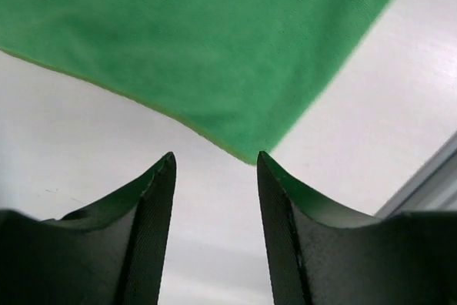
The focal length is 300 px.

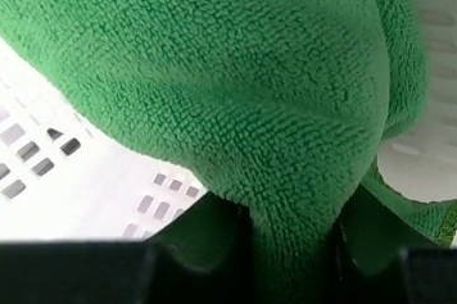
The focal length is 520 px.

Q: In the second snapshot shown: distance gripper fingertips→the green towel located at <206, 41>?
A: 62 mm
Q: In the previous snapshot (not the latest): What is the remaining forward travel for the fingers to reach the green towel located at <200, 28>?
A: 92 mm
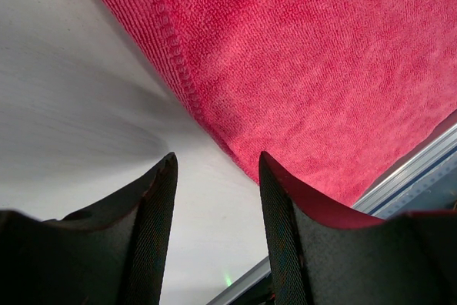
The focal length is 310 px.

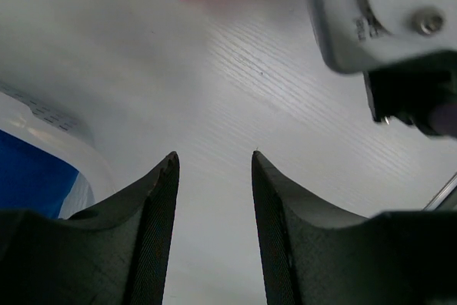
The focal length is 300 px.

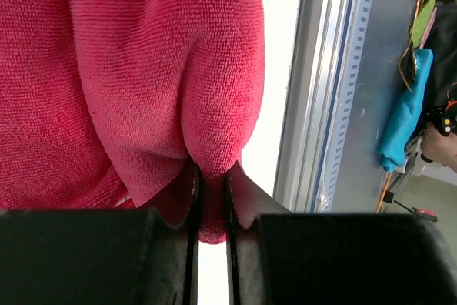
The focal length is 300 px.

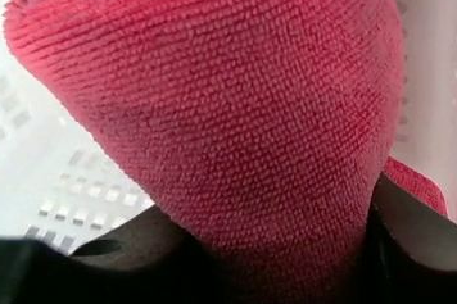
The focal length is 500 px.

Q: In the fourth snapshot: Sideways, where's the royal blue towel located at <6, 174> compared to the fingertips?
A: 148 mm to the left
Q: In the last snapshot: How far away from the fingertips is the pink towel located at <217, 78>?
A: 82 mm
